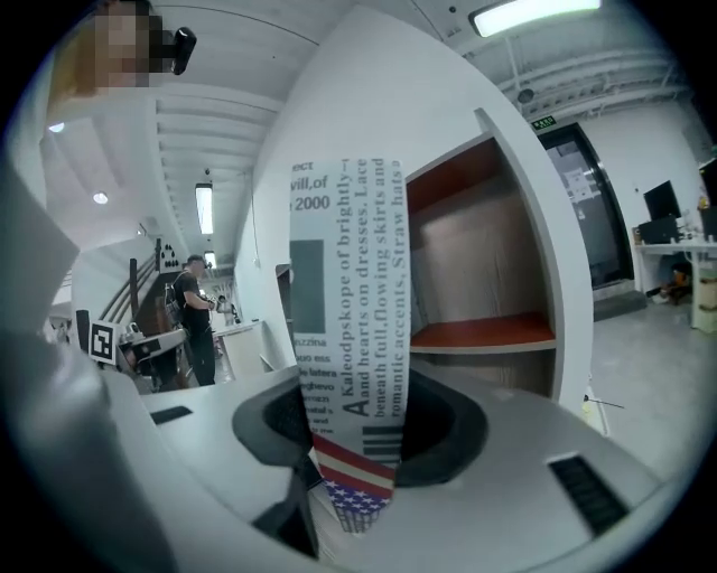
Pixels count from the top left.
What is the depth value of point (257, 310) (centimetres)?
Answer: 212.0 centimetres.
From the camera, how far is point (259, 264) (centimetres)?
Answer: 164.9 centimetres.
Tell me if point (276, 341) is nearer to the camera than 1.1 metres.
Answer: Nope.
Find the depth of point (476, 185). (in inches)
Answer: 10.3 inches.
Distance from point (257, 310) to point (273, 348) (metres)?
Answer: 0.695 metres.
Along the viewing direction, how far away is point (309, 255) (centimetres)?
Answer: 7.0 centimetres.
